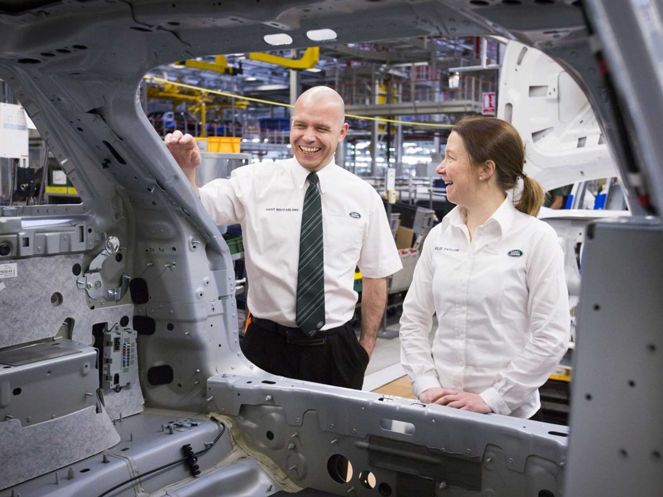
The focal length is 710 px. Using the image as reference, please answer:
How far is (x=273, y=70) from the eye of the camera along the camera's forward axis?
19.7 metres

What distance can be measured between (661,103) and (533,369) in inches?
51.2

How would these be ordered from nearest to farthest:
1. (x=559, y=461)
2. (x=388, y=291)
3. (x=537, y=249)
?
1. (x=559, y=461)
2. (x=537, y=249)
3. (x=388, y=291)

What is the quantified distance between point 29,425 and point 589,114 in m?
4.93

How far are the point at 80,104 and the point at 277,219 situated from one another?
102 centimetres

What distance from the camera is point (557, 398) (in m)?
4.47

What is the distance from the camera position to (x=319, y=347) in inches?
122

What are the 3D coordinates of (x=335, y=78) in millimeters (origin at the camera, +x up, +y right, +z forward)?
(4554, 99, 19041)

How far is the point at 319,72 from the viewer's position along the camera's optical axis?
1910 centimetres

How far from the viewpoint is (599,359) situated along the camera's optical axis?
4.20 ft

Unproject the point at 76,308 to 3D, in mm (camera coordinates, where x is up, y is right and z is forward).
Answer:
(-212, -896, 2501)

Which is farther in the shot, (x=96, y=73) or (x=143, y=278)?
(x=143, y=278)

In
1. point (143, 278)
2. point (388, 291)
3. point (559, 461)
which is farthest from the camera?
point (388, 291)

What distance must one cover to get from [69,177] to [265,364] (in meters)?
1.15

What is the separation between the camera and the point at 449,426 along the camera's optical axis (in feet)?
6.87

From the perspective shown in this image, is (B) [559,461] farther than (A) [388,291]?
No

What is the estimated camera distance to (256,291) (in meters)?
3.15

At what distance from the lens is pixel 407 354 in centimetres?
252

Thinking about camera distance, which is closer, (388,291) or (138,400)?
(138,400)

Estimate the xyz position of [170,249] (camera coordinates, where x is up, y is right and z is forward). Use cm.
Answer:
(-1, -61, 270)

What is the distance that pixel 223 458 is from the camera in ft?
8.45

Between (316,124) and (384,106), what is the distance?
1301 cm

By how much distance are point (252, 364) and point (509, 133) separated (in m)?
1.31
